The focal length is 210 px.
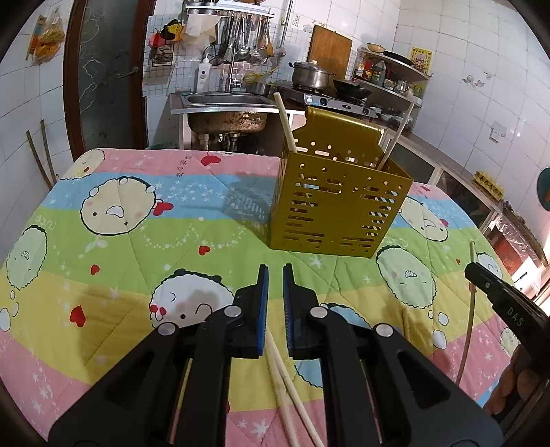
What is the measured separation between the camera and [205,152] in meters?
0.424

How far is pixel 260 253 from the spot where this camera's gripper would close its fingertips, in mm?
128

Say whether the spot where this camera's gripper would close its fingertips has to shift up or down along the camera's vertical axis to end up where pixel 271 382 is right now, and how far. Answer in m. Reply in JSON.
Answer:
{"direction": "down", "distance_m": 0.108}

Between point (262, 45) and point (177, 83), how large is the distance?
0.627 metres

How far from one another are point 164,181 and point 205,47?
4.159ft

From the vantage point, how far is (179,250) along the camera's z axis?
0.234 meters

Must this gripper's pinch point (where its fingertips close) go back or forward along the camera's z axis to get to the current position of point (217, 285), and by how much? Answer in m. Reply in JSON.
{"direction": "forward", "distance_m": 0.081}

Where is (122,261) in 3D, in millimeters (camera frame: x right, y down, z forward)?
(-179, 50, 200)

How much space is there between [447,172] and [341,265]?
140.0 centimetres

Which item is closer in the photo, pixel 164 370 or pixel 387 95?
pixel 164 370

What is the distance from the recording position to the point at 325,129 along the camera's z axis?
24.5 centimetres

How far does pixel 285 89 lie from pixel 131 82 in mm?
1053

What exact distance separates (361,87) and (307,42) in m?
0.575

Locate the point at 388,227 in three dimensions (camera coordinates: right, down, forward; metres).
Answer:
(0.148, 0.011, 0.249)

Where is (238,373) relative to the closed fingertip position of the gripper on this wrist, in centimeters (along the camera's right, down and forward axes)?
(-3.2, 9.9, 1.6)

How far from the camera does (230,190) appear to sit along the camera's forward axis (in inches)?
13.17

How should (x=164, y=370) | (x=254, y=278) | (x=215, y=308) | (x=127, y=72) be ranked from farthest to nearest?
(x=127, y=72) > (x=254, y=278) > (x=215, y=308) > (x=164, y=370)

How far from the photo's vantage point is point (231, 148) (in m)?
1.347

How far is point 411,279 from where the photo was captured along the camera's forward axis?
255mm

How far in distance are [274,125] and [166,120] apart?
0.759m

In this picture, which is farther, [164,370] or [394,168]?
[394,168]

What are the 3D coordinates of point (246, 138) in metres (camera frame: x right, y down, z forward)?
(-0.196, -0.562, 1.402)

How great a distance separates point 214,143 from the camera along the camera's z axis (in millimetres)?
1351

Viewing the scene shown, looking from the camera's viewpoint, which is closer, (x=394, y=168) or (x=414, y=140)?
(x=394, y=168)

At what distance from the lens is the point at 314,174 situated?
0.670ft

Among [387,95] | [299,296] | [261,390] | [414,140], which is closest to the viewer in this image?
[299,296]

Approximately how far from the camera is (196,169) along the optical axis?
36.9cm
